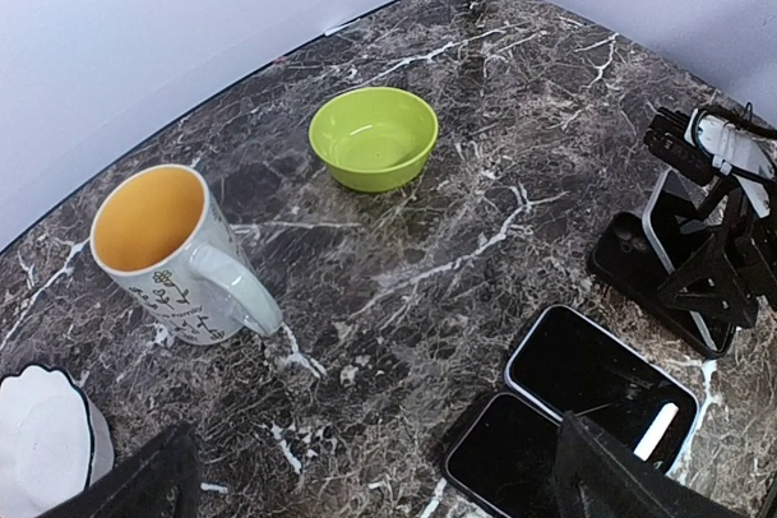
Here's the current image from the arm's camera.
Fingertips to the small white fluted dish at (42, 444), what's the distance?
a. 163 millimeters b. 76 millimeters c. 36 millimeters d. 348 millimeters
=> d.
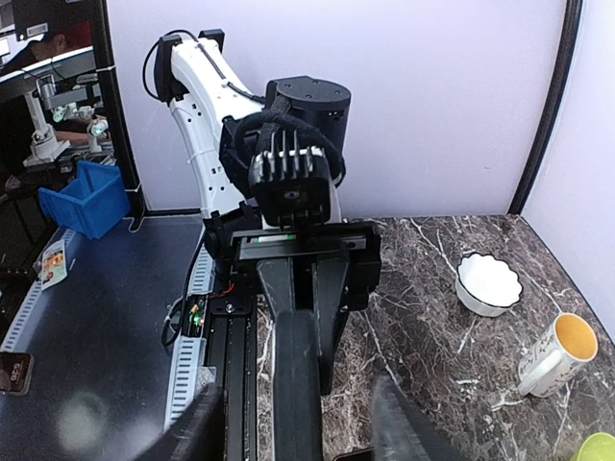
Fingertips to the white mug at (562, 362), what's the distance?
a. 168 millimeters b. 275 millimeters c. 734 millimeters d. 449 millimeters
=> d.
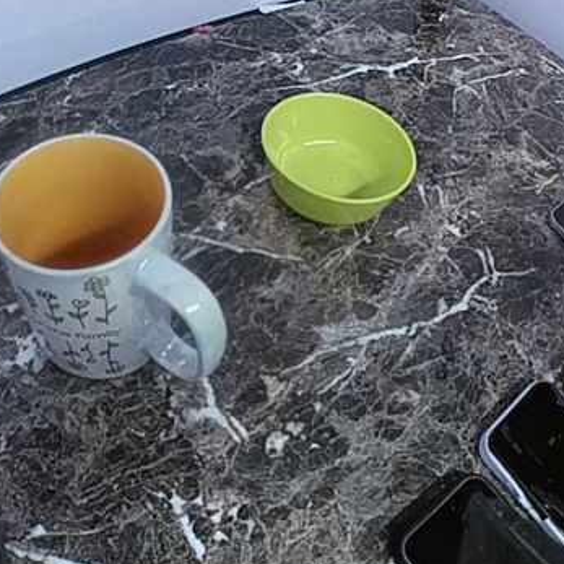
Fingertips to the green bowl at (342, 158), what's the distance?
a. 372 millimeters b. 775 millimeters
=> a.
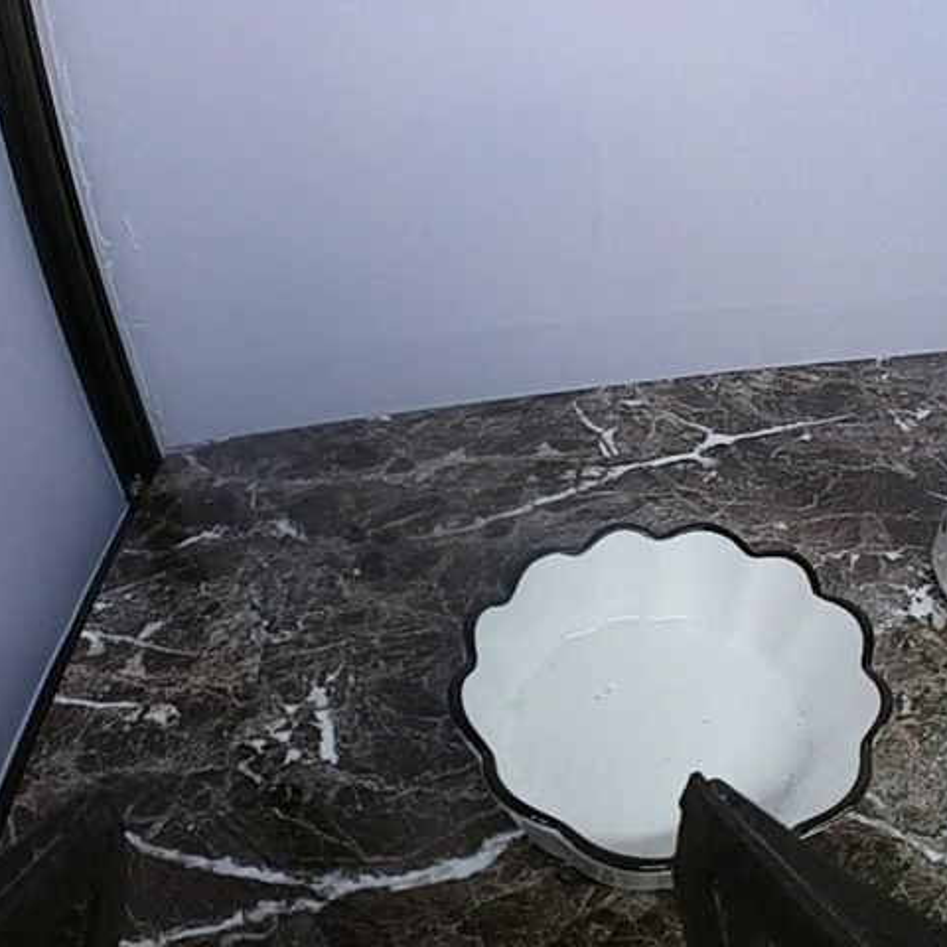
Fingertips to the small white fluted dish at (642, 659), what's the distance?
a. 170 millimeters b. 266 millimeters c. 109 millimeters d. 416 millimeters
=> a.
